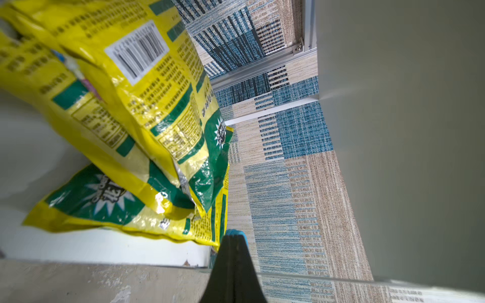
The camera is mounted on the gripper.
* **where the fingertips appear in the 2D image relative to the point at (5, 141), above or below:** below
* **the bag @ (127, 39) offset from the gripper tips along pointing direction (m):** 0.037
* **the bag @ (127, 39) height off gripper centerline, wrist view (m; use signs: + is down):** -0.095
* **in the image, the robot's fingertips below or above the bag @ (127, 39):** below
